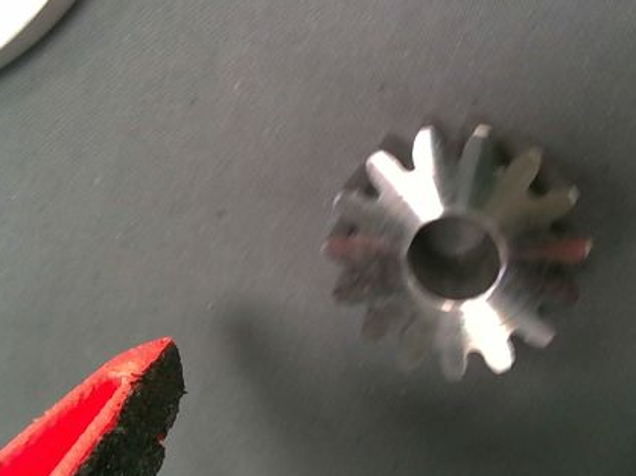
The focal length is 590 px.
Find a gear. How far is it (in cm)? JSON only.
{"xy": [454, 256], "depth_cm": 9.8}
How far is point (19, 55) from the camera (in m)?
0.112
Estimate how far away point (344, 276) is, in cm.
10.2
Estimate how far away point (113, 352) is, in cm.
13.0
